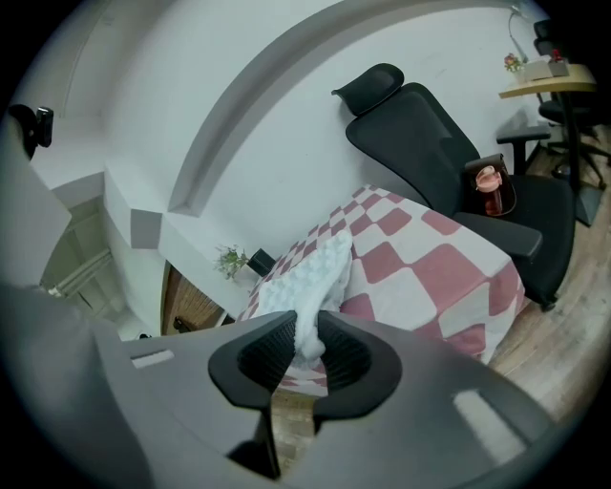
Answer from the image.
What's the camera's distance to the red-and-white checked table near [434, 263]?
15.1 cm.

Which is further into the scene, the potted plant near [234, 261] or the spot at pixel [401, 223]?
The potted plant near [234, 261] sits farther back.

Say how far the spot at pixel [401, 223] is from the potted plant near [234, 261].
approx 71.8 cm

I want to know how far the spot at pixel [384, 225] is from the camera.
About 29.6 cm from the camera.

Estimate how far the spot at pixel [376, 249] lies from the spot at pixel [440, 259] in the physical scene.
About 12.2 cm apart.

